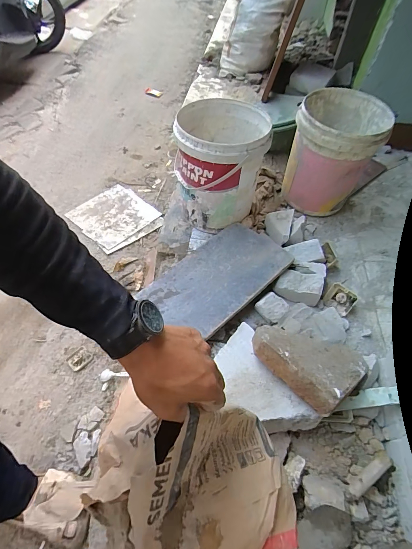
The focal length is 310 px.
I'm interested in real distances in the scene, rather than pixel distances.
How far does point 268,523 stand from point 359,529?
419 millimetres

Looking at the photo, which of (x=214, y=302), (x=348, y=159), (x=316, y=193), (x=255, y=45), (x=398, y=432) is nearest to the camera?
(x=398, y=432)

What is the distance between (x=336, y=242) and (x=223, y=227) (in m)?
0.45

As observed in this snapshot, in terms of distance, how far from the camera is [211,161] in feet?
3.06

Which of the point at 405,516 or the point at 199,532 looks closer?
the point at 199,532

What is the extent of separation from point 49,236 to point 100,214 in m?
1.17

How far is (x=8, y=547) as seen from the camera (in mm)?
706

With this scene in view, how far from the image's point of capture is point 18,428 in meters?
0.85

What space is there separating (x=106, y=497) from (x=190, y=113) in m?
1.17

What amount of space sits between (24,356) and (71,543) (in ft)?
1.71

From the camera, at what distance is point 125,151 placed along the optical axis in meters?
1.70

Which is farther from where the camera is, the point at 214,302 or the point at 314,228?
the point at 314,228

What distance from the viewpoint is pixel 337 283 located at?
39.74 inches

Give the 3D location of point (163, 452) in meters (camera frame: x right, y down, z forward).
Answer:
(-0.046, 0.193, 0.333)

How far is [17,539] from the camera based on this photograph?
2.341ft

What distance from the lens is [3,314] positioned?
1.06m

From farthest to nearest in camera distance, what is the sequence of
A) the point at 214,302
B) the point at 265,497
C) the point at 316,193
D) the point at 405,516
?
the point at 316,193, the point at 214,302, the point at 405,516, the point at 265,497

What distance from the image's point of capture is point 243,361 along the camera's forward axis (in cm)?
79.8

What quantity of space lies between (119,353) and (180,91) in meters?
2.38

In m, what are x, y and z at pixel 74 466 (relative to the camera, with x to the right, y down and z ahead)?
(-0.337, 0.493, 0.791)

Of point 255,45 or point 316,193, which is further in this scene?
point 255,45

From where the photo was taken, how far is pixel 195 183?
103.8 centimetres

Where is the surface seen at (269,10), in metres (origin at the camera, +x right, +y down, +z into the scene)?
(0.405, -1.679, 1.953)
